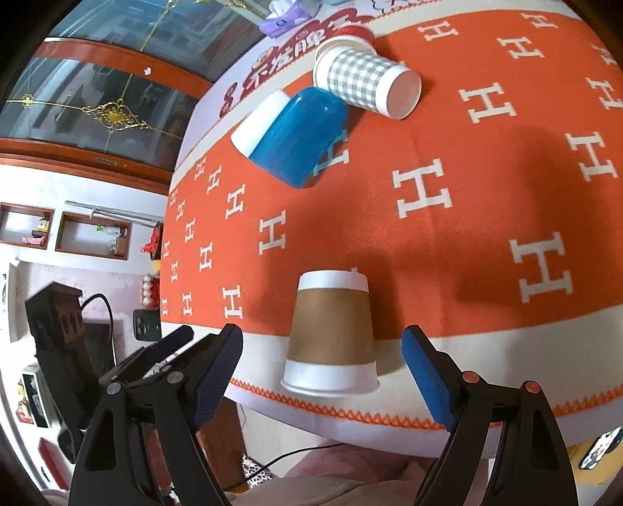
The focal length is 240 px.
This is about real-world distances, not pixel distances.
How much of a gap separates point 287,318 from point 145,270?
1.696 metres

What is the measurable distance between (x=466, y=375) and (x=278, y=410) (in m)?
0.252

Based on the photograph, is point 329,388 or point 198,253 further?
point 198,253

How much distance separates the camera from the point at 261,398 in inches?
10.80

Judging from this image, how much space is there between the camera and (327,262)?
9.14 inches

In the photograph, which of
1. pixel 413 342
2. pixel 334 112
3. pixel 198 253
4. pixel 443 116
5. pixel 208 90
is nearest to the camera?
pixel 413 342

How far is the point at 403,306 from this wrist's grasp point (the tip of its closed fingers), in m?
0.084

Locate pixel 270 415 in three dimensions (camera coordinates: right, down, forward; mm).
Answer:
(-67, 193, 264)

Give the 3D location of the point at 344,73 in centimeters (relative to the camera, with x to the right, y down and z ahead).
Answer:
(2.1, -17.8, 16.5)

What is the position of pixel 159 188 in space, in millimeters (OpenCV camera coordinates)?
(-976, -475, 1143)

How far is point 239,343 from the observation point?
11.2cm

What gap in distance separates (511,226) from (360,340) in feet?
0.463

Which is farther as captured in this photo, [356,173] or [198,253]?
[198,253]

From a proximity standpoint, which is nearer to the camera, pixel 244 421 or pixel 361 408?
pixel 361 408

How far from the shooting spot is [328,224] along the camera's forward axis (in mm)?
236

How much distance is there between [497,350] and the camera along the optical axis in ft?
0.434

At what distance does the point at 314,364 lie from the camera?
14.8 cm

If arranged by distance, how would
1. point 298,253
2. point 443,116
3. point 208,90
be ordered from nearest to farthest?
point 443,116
point 298,253
point 208,90

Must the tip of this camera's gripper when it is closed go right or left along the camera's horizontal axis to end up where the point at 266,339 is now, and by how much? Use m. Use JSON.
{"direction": "left", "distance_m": 0.067}

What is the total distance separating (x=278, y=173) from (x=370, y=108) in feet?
0.370

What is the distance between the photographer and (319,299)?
16.4 centimetres

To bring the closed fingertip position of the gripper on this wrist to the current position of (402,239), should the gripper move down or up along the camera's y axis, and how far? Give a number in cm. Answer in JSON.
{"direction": "up", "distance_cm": 6.0}

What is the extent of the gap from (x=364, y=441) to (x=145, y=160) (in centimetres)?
149.1

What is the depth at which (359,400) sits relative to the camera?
0.638 ft

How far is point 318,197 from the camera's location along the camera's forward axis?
246mm

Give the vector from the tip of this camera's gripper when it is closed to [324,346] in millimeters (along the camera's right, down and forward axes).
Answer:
(1, 15, 22)

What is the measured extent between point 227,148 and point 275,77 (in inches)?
6.72
